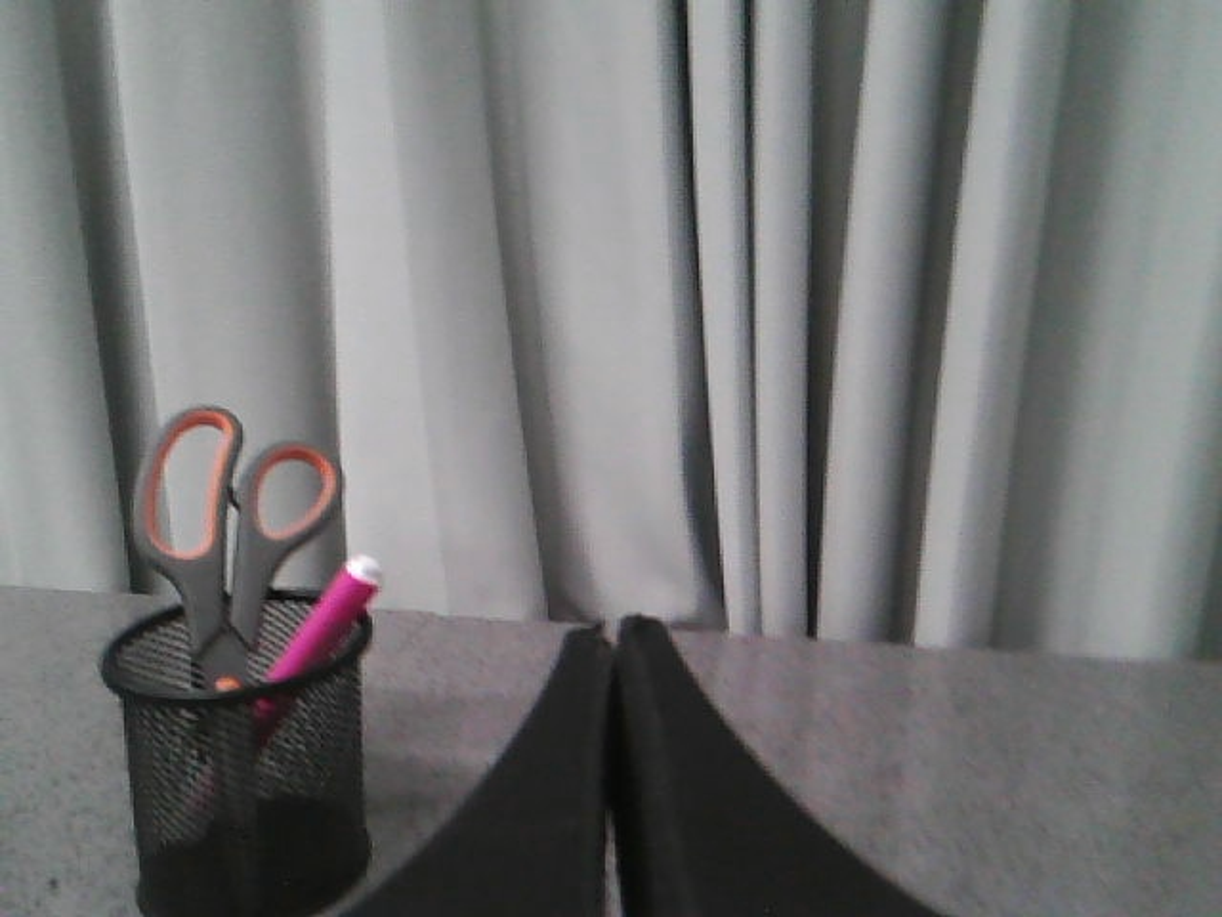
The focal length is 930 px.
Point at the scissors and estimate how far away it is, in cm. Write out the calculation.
Pixel: (222, 621)
Endpoints: (134, 500), (273, 572)
Span in the image = √((273 - 134)² + (572 - 500)²) = 157 px
Actual span ≈ 5.8 cm
Depth = focal length · actual span / span in the image = 930 · 5.8 / 157 = 34.4 cm
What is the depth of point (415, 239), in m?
0.539
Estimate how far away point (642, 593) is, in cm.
62.0
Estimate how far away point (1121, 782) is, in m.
0.426
